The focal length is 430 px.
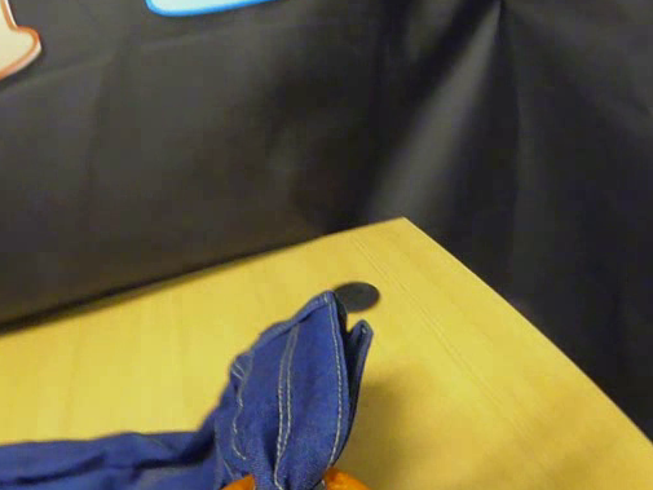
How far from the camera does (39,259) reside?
364 millimetres

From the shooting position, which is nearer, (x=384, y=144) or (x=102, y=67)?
(x=102, y=67)

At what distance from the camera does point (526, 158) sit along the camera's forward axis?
54.8 cm

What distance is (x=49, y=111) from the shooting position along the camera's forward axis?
1.013 feet

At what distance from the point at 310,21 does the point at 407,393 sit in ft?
1.336

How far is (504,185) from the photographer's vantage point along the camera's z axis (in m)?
0.573

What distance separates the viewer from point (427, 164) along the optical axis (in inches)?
19.86

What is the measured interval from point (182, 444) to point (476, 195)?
501 mm

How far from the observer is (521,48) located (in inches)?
18.21

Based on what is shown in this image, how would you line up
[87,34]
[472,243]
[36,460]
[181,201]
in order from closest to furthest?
[36,460], [87,34], [181,201], [472,243]

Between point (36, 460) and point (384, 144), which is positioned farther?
point (384, 144)

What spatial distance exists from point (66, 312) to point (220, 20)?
405 mm

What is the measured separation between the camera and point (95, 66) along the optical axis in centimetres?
31.0

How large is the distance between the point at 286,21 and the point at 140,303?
0.379m

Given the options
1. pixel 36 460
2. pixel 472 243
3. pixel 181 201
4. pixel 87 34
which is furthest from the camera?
pixel 472 243

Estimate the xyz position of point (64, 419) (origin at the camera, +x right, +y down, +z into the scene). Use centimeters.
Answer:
(-22.7, 16.7, 27.5)

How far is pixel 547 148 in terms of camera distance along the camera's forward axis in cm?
51.4

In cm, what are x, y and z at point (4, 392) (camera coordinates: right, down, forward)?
(-32.3, 15.9, 29.7)

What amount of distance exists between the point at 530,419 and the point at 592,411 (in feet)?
0.204

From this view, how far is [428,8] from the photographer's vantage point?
1.347ft

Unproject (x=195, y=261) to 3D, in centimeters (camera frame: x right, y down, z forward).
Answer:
(-14.7, 2.0, 45.0)

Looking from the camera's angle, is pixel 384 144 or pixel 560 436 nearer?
pixel 560 436

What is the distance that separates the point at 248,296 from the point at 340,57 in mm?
307
